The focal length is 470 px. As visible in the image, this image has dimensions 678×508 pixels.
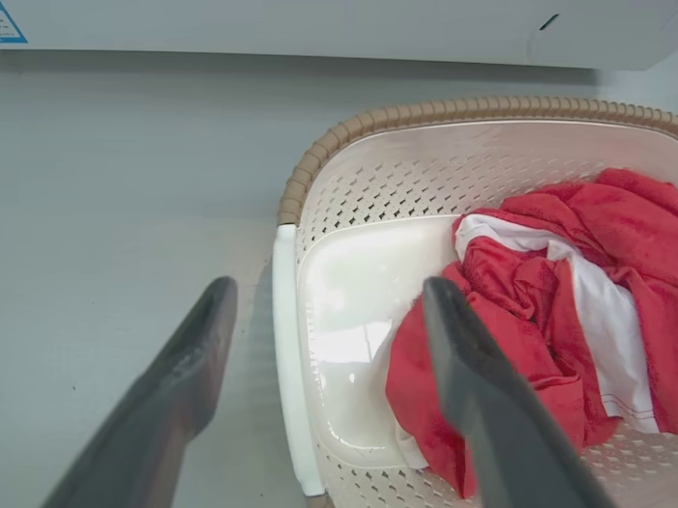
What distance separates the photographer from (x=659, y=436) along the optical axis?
29.2 cm

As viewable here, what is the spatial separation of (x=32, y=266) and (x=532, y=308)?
1.084 feet

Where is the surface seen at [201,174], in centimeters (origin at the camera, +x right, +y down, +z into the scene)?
(-10.0, -5.8, 34.5)

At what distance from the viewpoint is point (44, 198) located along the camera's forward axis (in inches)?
12.62

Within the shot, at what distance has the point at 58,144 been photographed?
329 mm

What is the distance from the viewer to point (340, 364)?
31.4 cm

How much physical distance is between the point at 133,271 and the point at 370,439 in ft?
0.65

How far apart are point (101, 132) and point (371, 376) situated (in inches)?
10.17

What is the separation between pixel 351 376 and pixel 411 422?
57mm

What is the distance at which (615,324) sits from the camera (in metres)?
0.27

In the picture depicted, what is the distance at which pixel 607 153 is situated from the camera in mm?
296

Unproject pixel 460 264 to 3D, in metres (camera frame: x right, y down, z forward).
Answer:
(0.085, 0.007, 0.332)

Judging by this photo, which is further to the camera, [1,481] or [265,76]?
[265,76]

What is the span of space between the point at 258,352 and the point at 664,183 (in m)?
0.28

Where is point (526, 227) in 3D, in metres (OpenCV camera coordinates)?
(0.128, -0.018, 0.326)

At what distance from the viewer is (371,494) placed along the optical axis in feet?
0.91

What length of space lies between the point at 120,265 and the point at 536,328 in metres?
0.28

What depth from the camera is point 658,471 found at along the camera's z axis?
276 millimetres

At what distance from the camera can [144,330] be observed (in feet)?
1.03
